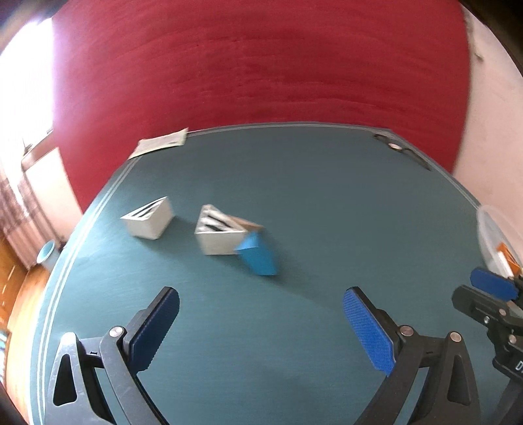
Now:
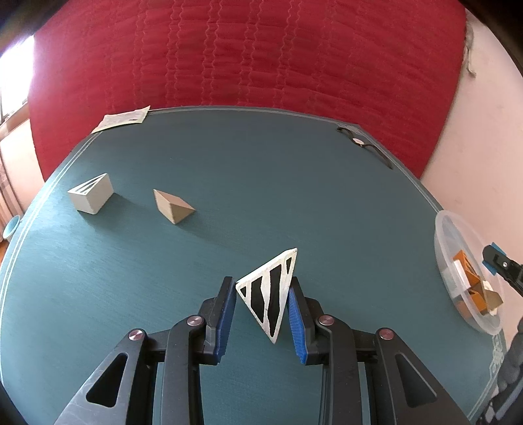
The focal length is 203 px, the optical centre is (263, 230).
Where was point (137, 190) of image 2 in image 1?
[198, 212]
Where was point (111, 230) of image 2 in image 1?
[178, 254]
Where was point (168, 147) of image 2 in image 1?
[217, 168]
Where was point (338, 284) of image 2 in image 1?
[404, 285]
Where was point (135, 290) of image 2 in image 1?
[218, 312]
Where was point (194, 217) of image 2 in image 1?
[265, 236]
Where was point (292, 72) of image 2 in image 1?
[318, 83]
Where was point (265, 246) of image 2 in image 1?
[338, 257]
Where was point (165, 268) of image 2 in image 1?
[248, 288]
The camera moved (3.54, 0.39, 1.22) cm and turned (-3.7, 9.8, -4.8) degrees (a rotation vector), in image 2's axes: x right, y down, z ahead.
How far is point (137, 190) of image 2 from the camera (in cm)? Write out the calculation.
Match in image 1: (198, 212)
Lens distortion: too large to triangulate
Depth by eye ≈ 20.6 cm
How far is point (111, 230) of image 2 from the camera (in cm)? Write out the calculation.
Match in image 1: (178, 254)
Lens distortion: too large to triangulate
Depth by eye ≈ 16.3 cm
